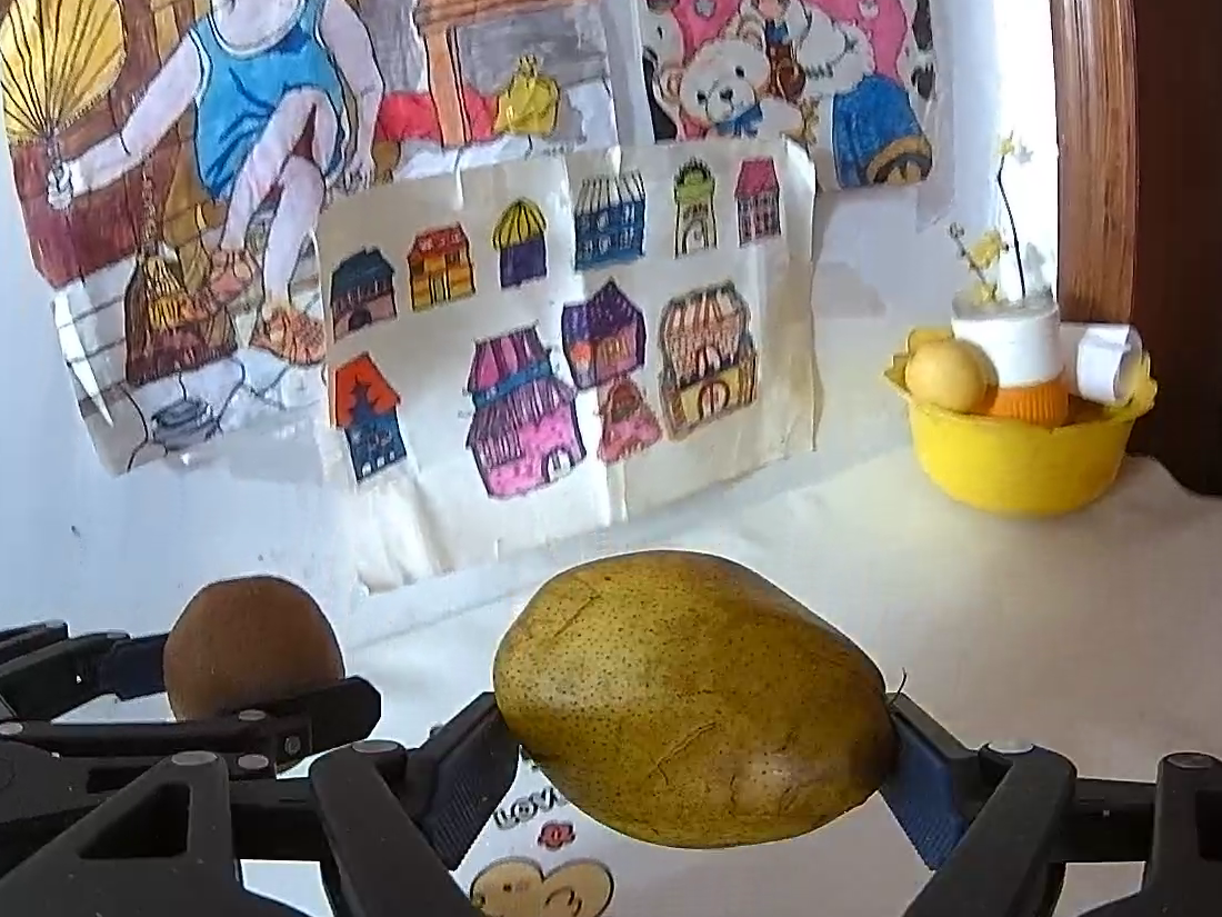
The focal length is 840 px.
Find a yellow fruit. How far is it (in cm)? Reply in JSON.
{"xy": [693, 708], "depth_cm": 11.4}
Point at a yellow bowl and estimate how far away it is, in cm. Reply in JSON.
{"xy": [1008, 468], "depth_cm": 56.3}
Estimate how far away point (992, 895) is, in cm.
6.4
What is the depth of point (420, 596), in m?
0.561
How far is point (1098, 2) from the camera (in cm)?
50.0
